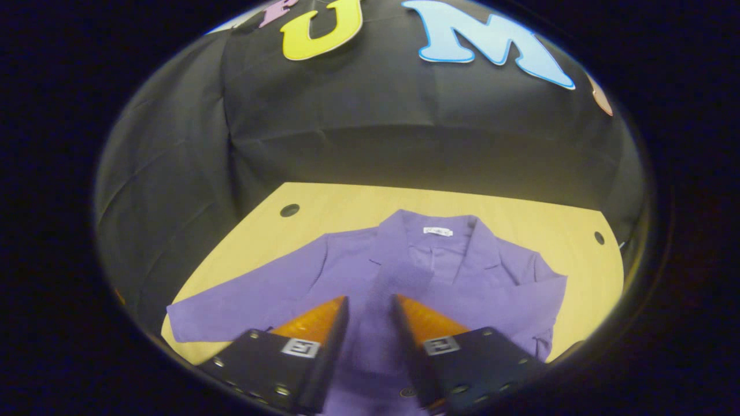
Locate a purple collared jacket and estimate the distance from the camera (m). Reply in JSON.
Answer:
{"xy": [462, 271], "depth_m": 0.238}

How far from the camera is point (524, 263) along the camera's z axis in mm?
214

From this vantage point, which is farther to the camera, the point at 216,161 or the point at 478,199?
the point at 216,161

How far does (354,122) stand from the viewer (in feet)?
1.261

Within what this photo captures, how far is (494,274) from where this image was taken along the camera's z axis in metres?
0.220

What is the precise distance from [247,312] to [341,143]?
455 millimetres

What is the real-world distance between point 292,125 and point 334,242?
39.2cm

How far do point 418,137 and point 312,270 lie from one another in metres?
0.358

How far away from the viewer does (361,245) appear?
30.8 cm

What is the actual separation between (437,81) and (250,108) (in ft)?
1.865

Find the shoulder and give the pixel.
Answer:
[549, 283]

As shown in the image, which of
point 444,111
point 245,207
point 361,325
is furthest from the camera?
point 245,207

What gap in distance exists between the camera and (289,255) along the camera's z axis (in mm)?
303

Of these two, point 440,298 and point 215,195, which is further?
point 215,195

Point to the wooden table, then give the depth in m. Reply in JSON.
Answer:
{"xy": [347, 202], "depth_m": 0.440}

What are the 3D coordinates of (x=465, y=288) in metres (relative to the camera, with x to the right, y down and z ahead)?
(0.129, 0.118, 0.211)

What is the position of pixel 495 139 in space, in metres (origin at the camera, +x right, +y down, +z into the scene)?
(0.257, -0.171, 0.291)

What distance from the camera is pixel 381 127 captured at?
0.371 m

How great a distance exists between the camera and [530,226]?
0.284 meters

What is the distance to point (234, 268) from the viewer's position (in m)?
0.290
